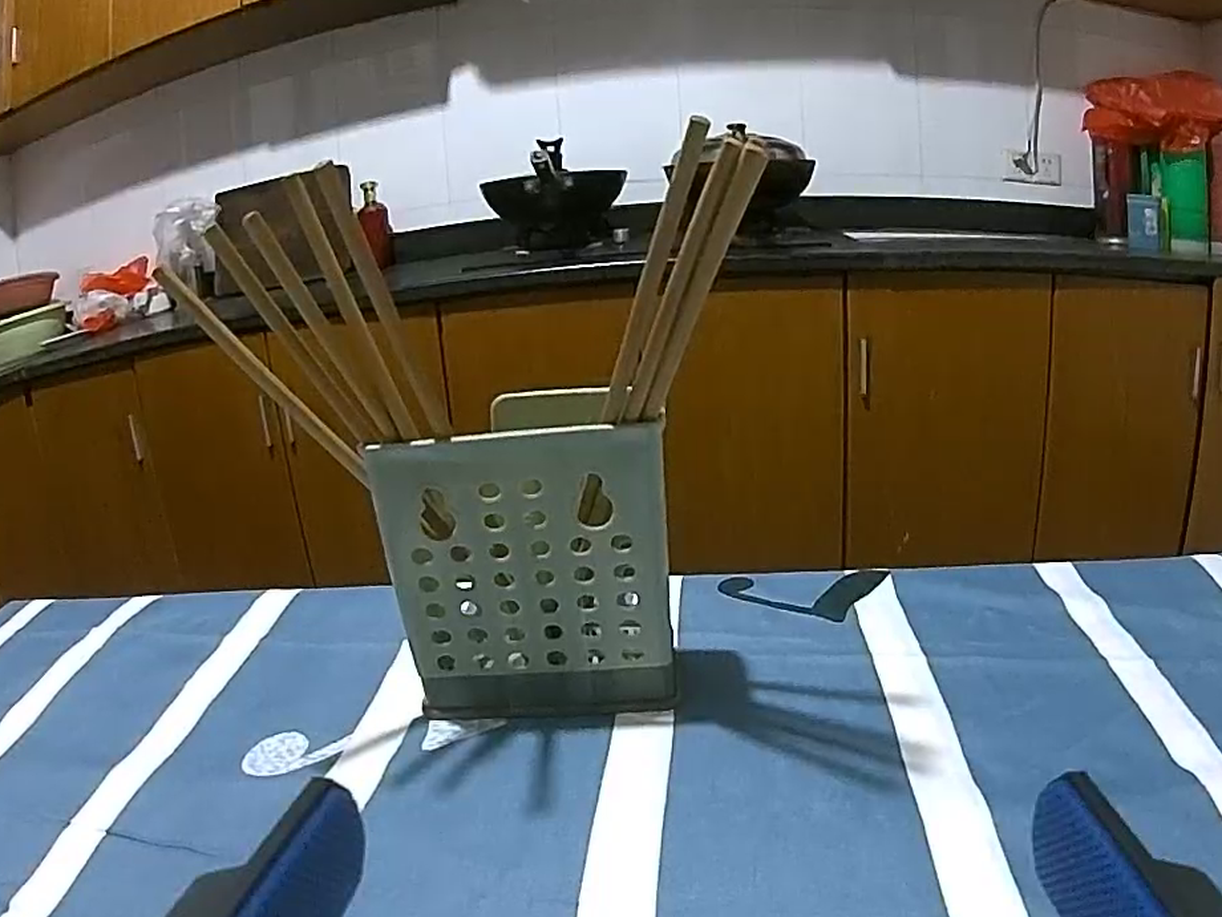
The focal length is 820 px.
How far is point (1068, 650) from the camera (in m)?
0.42
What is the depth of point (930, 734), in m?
0.36
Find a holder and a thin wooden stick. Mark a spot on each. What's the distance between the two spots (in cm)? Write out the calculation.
Holder: pixel (523, 537), depth ≈ 35.1 cm
Thin wooden stick: pixel (650, 291), depth ≈ 28.9 cm
Difference across the image ≈ 10.6 cm
Depth difference = 35.1 − 28.9 = 6.2 cm
Straight-line distance = √(difference across the image² + depth difference²) = √(10.6² + 6.2²) = 12.3 cm
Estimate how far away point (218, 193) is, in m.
1.81
